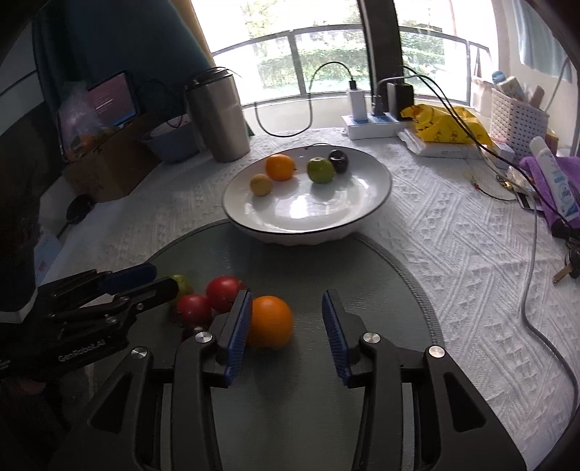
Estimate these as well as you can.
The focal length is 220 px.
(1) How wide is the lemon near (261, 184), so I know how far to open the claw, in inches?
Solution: 1.0 in
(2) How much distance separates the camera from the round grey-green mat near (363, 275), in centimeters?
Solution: 16.5 cm
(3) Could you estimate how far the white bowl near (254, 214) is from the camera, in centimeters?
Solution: 23.5 cm
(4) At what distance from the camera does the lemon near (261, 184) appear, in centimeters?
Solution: 24.9 cm
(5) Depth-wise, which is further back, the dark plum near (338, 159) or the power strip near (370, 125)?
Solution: The power strip
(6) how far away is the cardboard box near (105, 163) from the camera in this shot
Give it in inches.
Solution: 12.4 in
